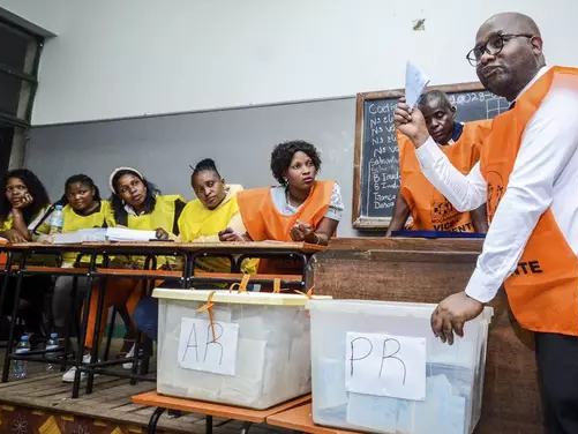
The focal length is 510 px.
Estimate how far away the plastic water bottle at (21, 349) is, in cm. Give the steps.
Opposite edges: (24, 333), (19, 379)
Actual size: about 26.5 cm
Size in the image = sqrt((24 - 19)^2 + (379 - 333)^2) = 46 px
Depth = focal length * actual size / size in the image = 510 * 26.5 / 46 = 293.8 cm
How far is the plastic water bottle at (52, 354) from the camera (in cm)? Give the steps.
Opposite edges: (53, 332), (50, 372)
Actual size: about 24.5 cm
Size in the image = sqrt((53 - 50)^2 + (372 - 332)^2) = 40 px
Depth = focal length * actual size / size in the image = 510 * 24.5 / 40 = 312.4 cm
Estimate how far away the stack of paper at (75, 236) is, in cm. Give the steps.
Opposite edges: (50, 238), (106, 234)
Actual size: about 28.5 cm
Size in the image = sqrt((106 - 50)^2 + (238 - 234)^2) = 56 px
Depth = focal length * actual size / size in the image = 510 * 28.5 / 56 = 259.6 cm
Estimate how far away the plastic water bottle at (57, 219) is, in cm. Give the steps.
Opposite edges: (57, 204), (56, 233)
Actual size: about 20.8 cm
Size in the image = sqrt((57 - 56)^2 + (233 - 204)^2) = 29 px
Depth = focal length * actual size / size in the image = 510 * 20.8 / 29 = 365.8 cm
